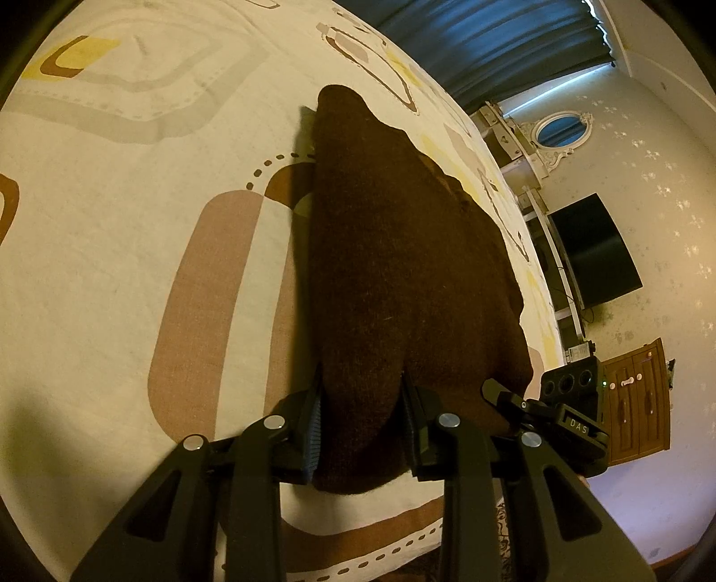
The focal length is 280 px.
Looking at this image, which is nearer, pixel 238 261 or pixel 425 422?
pixel 425 422

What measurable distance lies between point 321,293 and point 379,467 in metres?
0.08

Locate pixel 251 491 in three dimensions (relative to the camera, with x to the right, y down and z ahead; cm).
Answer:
(-2.6, 4.5, 4.9)

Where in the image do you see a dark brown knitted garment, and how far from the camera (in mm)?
(402, 268), 125 mm

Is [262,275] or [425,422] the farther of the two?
[262,275]

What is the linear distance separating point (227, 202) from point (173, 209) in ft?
0.09

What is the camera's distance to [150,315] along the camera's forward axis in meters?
0.07

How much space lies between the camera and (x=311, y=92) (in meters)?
0.20

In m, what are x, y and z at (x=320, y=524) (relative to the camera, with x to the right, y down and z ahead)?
(-0.017, 0.096, 0.086)

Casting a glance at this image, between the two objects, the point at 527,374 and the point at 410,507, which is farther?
the point at 527,374

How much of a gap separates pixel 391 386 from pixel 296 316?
5.1 centimetres

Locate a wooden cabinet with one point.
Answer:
(640,398)

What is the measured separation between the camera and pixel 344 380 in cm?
9.5

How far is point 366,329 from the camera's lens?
0.10 meters

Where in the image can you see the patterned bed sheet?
(112,201)

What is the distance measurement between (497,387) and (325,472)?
5.54 inches

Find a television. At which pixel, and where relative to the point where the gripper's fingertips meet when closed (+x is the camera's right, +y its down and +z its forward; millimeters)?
[590, 250], offset (1598, -378, 1252)

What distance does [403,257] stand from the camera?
128mm

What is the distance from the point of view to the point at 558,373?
0.777ft

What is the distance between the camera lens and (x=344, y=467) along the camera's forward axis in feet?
0.29

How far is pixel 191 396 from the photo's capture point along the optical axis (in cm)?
7.6
